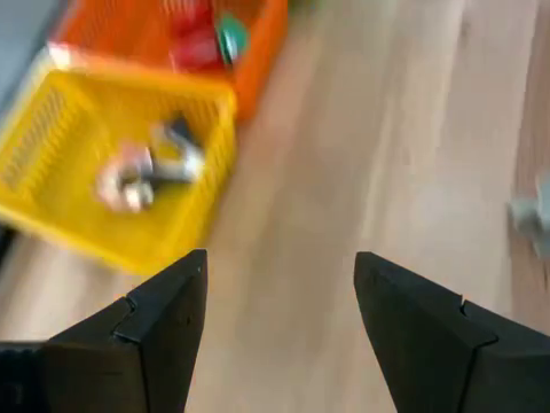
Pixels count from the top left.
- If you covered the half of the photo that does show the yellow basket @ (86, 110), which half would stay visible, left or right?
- Right
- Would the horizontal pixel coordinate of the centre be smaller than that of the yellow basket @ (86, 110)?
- No
